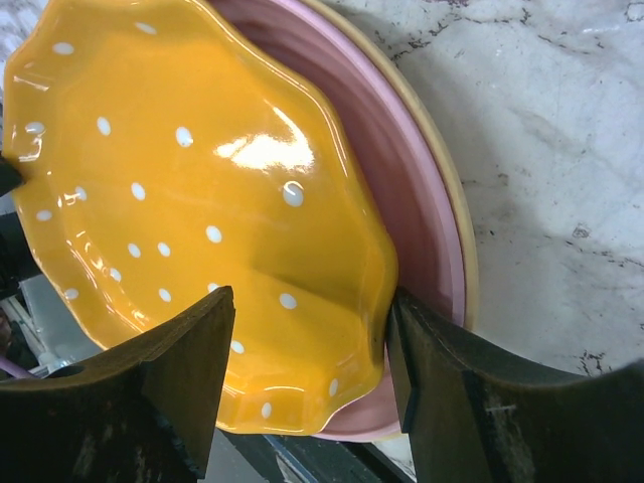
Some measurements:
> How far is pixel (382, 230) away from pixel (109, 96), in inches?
5.0 in
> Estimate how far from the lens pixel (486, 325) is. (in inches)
5.8 in
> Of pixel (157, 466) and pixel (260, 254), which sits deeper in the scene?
Pixel (260, 254)
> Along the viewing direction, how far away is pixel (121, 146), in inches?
6.8 in
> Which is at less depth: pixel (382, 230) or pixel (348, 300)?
Pixel (382, 230)
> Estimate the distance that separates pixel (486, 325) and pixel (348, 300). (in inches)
2.1 in
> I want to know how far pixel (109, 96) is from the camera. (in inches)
6.3 in
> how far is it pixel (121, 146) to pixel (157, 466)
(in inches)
5.4 in
